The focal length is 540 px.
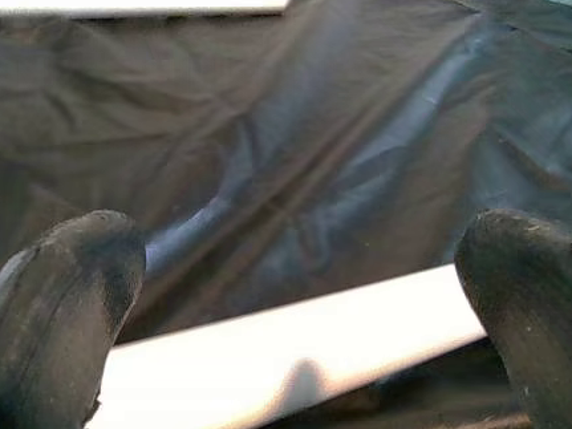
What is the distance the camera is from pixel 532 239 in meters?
0.08

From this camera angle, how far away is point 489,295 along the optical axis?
95mm

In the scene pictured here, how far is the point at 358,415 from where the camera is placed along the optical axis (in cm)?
19.1

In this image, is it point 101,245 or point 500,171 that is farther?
point 500,171

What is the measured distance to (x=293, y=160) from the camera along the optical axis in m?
0.34

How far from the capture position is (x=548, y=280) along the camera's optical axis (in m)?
0.08

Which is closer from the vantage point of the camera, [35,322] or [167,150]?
[35,322]

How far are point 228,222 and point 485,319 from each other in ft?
0.64

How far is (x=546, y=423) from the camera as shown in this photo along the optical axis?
80 millimetres

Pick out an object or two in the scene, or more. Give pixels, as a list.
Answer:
- leg [266, 368]

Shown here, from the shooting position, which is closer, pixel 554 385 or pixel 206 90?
pixel 554 385

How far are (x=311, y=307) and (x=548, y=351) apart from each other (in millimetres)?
113

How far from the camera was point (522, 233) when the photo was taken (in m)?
0.09

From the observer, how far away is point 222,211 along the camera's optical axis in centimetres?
28.6

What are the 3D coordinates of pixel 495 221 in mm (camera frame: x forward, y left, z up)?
(96, -36, -1)

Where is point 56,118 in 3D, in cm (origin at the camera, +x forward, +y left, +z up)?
(36.0, 15.8, 6.6)

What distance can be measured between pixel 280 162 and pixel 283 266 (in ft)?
0.30
